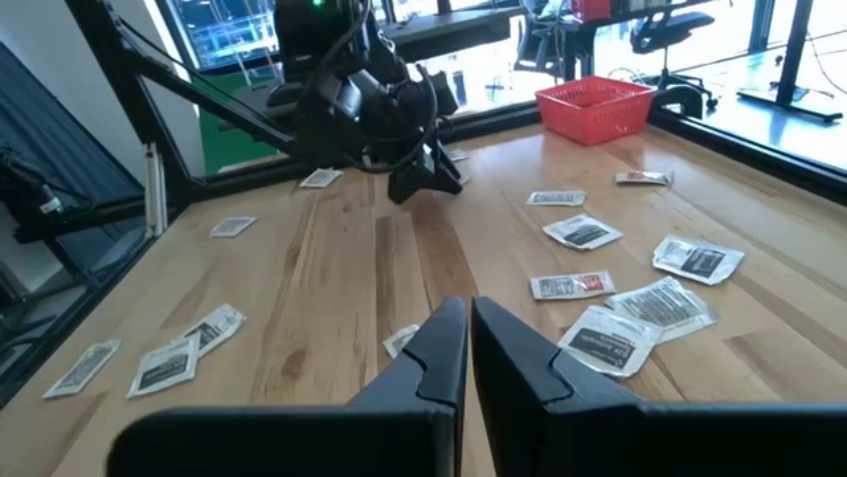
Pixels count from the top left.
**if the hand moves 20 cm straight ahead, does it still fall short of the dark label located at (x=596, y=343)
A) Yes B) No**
B) No

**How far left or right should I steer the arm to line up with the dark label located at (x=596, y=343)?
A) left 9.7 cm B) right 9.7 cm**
B) right 9.7 cm

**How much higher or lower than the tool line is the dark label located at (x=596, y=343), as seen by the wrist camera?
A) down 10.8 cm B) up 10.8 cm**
A) down 10.8 cm

